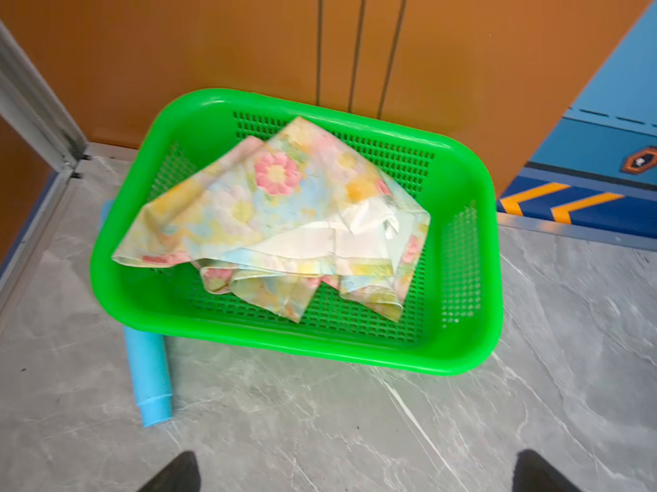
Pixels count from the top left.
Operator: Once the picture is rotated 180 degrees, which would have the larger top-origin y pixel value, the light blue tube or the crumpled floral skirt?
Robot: the crumpled floral skirt
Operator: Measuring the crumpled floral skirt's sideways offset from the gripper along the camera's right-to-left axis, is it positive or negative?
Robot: positive
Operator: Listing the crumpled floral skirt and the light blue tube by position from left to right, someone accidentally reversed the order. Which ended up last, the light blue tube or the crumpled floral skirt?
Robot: the light blue tube
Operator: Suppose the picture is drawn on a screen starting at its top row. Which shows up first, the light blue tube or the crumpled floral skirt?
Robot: the crumpled floral skirt
